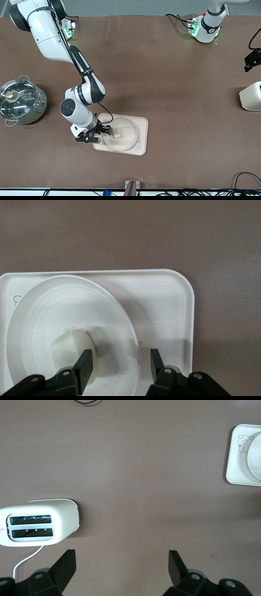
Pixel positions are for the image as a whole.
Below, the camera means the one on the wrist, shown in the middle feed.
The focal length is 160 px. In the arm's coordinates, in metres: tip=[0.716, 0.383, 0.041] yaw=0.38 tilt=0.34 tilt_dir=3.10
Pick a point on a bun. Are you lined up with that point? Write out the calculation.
Bun: pixel (69, 347)
Spot straight below the gripper: (130, 347)
Error right in the image ~ -0.063 m
Error up in the image ~ 0.005 m
Image right, in the arm's axes = (cos(yaw), sin(yaw)) = (cos(0.38), sin(0.38)) = (0.929, 0.371)
Image up, in the arm's axes = (-sin(yaw), cos(yaw)) = (-0.371, 0.929)
Move = error right * image right + error up * image up = -0.063 * (0.929, 0.371) + 0.005 * (-0.371, 0.929) = (-0.060, -0.019) m
New position = tip + move = (0.716, 0.383) + (-0.060, -0.019) = (0.656, 0.364) m
Length of the move = sqrt((-0.060)**2 + (-0.019)**2) = 0.063 m
Lined up (within 0.02 m)? 0.063 >= 0.02, so no
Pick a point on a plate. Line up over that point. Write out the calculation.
Plate: pixel (61, 306)
Spot straight below the gripper: (130, 347)
Error right in the image ~ -0.100 m
Error up in the image ~ 0.052 m
Image right, in the arm's axes = (cos(yaw), sin(yaw)) = (cos(0.38), sin(0.38)) = (0.929, 0.371)
Image up, in the arm's axes = (-sin(yaw), cos(yaw)) = (-0.371, 0.929)
Move = error right * image right + error up * image up = -0.100 * (0.929, 0.371) + 0.052 * (-0.371, 0.929) = (-0.112, 0.011) m
New position = tip + move = (0.716, 0.383) + (-0.112, 0.011) = (0.604, 0.394) m
Length of the move = sqrt((-0.112)**2 + 0.011**2) = 0.113 m
Lined up before moving (within 0.02 m)? 0.113 >= 0.02, so no
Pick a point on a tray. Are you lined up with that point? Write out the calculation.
Tray: pixel (163, 306)
Spot straight below the gripper: (130, 347)
Error right in the image ~ 0.041 m
Error up in the image ~ 0.051 m
Image right, in the arm's axes = (cos(yaw), sin(yaw)) = (cos(0.38), sin(0.38)) = (0.929, 0.371)
Image up, in the arm's axes = (-sin(yaw), cos(yaw)) = (-0.371, 0.929)
Move = error right * image right + error up * image up = 0.041 * (0.929, 0.371) + 0.051 * (-0.371, 0.929) = (0.019, 0.063) m
New position = tip + move = (0.716, 0.383) + (0.019, 0.063) = (0.735, 0.446) m
Length of the move = sqrt(0.019**2 + 0.063**2) = 0.066 m
Lined up (within 0.02 m)? 0.066 >= 0.02, so no
